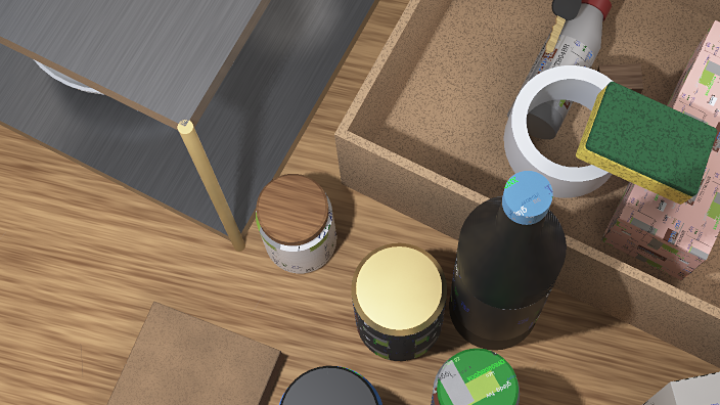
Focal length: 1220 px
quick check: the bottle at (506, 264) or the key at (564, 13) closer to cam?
Of the key at (564, 13) and the bottle at (506, 264), the one nearer the lens is the bottle.
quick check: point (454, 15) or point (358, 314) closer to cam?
Of point (358, 314) and point (454, 15), the one nearer the lens is point (358, 314).
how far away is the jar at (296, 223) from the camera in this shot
The scene depth at the jar at (296, 223) is 96.9 centimetres.
